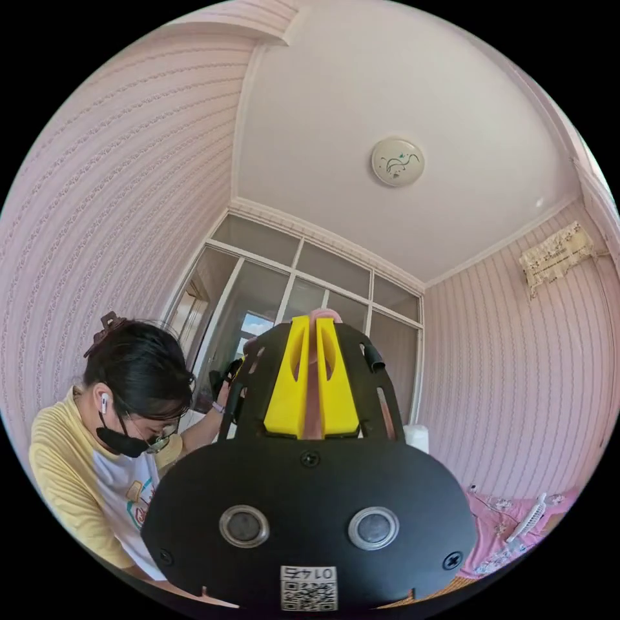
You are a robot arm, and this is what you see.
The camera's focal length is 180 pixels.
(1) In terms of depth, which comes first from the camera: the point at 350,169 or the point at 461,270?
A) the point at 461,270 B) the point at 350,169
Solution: B
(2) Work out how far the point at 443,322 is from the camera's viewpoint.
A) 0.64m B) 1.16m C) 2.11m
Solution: C
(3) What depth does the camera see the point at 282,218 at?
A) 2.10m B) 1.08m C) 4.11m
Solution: A
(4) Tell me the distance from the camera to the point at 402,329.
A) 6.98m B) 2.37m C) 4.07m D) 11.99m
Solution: B
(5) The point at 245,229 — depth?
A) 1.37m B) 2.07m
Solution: B
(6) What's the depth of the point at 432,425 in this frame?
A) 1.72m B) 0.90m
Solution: A
